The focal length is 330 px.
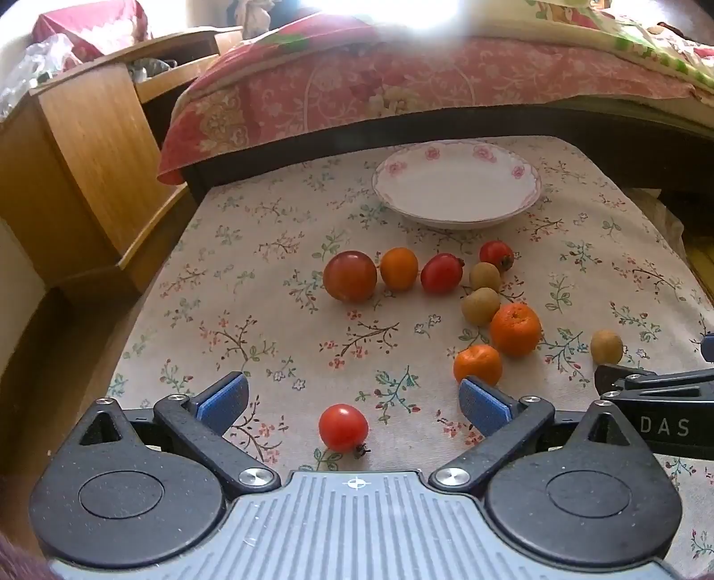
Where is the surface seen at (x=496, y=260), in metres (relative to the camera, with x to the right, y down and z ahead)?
(0.114, -0.033, 0.254)

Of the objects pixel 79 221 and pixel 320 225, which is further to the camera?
pixel 79 221

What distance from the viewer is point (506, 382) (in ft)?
0.671

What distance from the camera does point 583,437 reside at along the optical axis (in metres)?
0.063

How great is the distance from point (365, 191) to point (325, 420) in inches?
11.27

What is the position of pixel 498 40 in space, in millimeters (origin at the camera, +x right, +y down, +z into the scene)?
(213, -390, 351)

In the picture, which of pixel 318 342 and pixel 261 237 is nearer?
pixel 318 342

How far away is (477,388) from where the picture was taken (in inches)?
4.79

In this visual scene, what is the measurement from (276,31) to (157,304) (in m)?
0.431

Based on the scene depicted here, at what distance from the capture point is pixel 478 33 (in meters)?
0.351

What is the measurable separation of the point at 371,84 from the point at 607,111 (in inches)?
16.03

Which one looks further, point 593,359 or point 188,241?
point 188,241

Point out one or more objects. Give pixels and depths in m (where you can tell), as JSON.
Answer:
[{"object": "large red-orange fruit", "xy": [349, 276], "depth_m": 0.255}, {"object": "white plate", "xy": [456, 184], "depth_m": 0.356}, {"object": "wooden cabinet", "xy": [84, 156]}, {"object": "small red tomato", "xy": [343, 426], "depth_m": 0.182}, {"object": "floral tablecloth", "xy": [250, 286], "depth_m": 0.310}, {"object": "red floral quilt", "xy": [358, 84], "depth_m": 0.400}]

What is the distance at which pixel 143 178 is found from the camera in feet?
2.473

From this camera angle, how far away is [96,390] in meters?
0.565

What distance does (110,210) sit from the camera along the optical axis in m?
0.645

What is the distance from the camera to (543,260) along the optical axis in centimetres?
26.7

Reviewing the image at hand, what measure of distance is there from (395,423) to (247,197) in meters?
0.372
